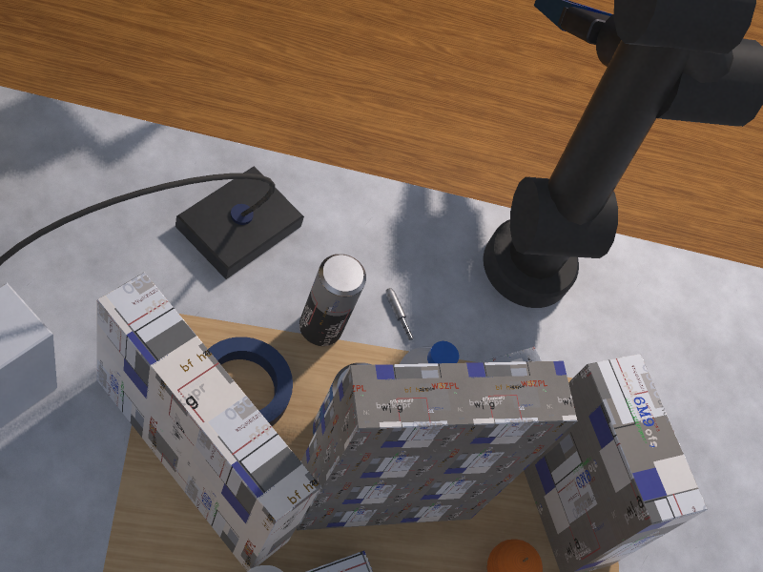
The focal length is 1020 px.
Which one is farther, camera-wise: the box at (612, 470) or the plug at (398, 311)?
plug
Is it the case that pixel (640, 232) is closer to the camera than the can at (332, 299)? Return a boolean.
false
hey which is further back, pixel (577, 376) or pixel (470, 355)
pixel (470, 355)
